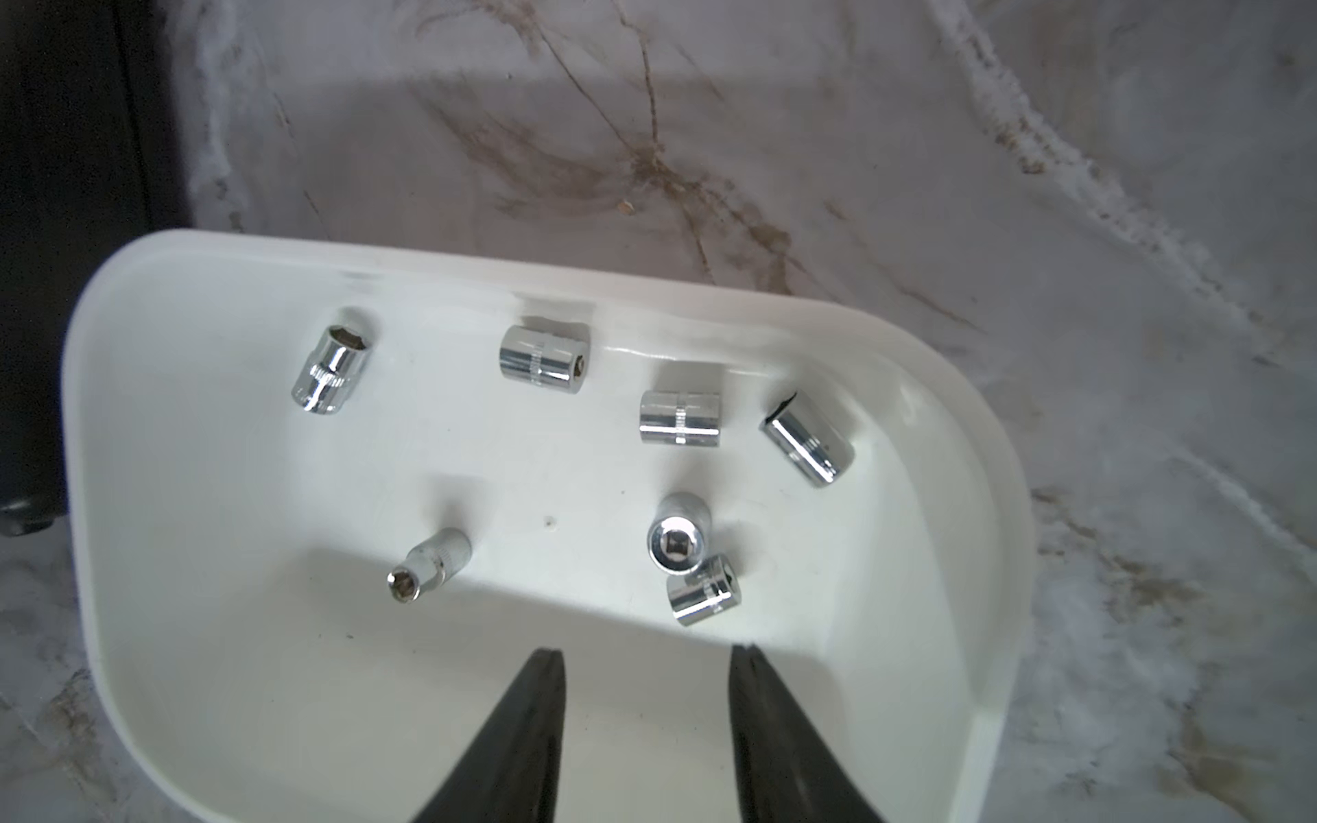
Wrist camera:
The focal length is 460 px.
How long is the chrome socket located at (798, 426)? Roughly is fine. About 26 mm.
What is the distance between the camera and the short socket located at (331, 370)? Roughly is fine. About 169 mm.
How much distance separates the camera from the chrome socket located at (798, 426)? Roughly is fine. About 138 mm.
